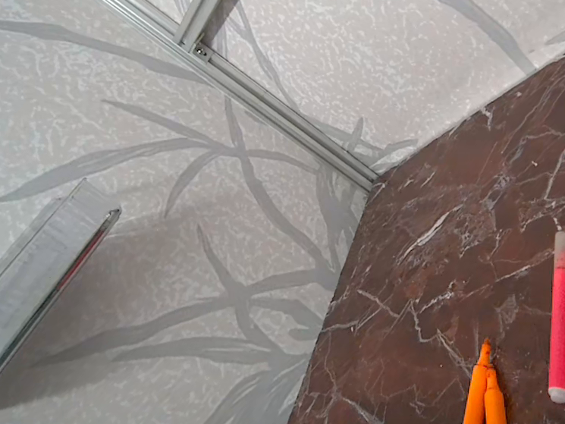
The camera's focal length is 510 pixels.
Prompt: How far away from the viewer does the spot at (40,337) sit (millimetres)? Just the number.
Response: 720

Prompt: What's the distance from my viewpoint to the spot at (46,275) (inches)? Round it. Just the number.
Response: 25

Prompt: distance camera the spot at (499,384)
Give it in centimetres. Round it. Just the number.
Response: 41

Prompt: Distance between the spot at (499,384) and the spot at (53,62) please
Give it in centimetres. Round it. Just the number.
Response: 72

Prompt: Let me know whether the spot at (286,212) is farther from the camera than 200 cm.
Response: no

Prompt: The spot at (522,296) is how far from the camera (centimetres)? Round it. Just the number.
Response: 43

